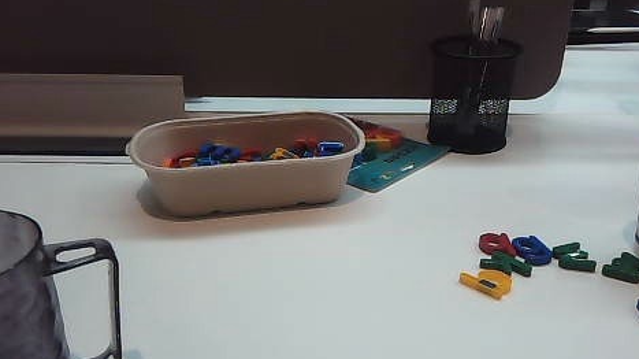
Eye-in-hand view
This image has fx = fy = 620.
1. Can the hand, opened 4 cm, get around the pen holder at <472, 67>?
no
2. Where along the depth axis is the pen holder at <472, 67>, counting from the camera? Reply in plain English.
The estimated depth of the pen holder at <472, 67> from the camera is 591 mm.
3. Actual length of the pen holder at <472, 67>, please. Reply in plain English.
A ruler laid along the pen holder at <472, 67> would read about 118 mm.
